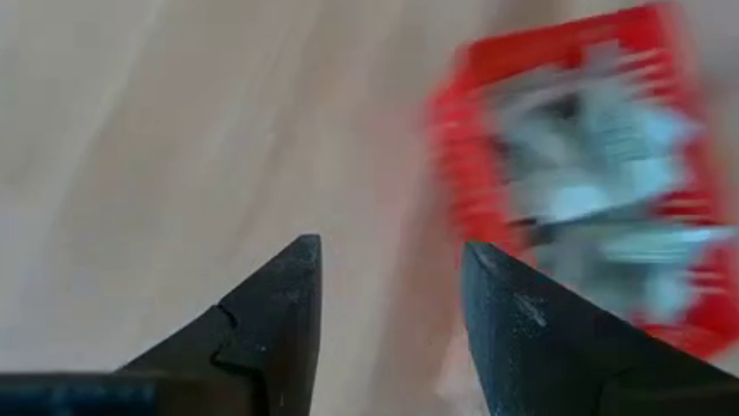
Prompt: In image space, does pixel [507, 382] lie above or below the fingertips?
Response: below

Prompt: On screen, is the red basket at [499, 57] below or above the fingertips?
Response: above

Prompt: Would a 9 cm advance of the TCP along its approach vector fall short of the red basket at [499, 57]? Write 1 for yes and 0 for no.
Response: 1

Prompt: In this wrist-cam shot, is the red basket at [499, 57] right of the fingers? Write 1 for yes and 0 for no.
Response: 1

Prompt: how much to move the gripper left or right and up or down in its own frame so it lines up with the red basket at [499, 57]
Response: right 5.0 cm, then up 2.3 cm

